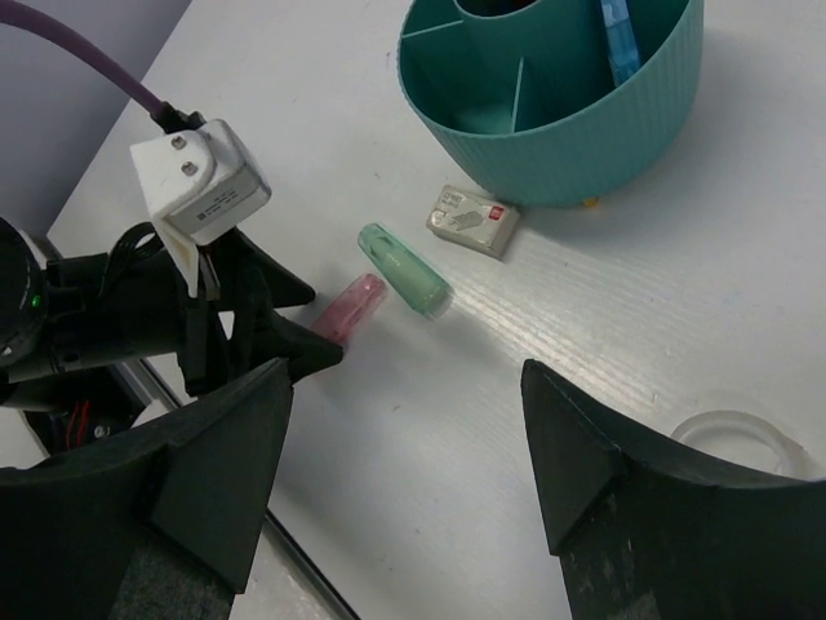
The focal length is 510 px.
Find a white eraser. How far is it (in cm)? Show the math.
Pixel: (478, 222)
Edges: (464, 245), (481, 196)
Apparent size = sqrt((481 - 464)^2 + (245 - 196)^2) = 52 px
True size ≈ 3.2 cm
Depth = focal length * true size / apparent size = 510 * 3.2 / 52 = 31.4 cm
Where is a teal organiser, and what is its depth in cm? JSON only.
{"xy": [514, 141], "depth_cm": 22.6}
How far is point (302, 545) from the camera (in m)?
0.32
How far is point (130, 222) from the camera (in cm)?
53.2
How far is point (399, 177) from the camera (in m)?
0.37
